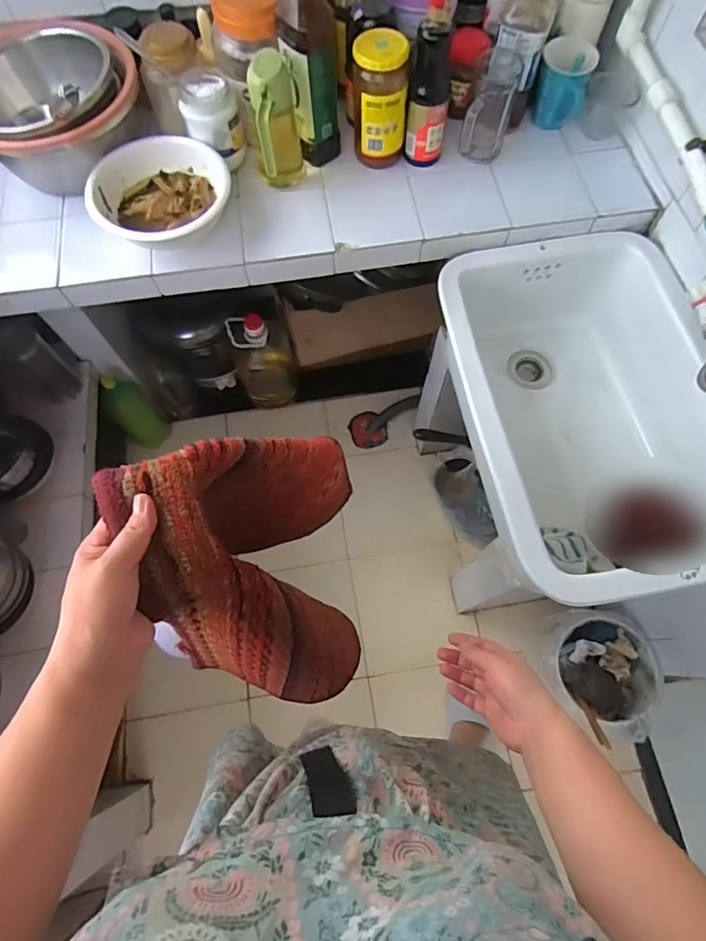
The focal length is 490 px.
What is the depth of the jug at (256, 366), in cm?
133.7
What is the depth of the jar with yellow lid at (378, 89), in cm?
80.7
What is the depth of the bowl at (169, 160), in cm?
80.5
